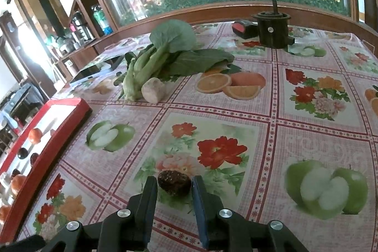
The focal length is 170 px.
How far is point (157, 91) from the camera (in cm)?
20.0
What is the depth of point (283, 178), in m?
0.107
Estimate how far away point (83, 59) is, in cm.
133.8
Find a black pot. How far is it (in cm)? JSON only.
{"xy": [273, 27], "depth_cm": 20.2}
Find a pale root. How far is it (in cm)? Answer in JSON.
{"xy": [154, 90], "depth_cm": 20.0}
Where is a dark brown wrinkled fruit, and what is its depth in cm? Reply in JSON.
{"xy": [174, 183], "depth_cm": 12.1}
